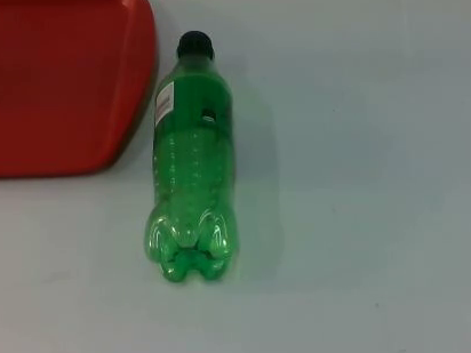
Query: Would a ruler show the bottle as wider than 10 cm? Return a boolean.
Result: false
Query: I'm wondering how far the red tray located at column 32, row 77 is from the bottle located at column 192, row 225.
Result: ~27.5 cm
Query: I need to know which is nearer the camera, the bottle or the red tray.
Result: The bottle is in front.
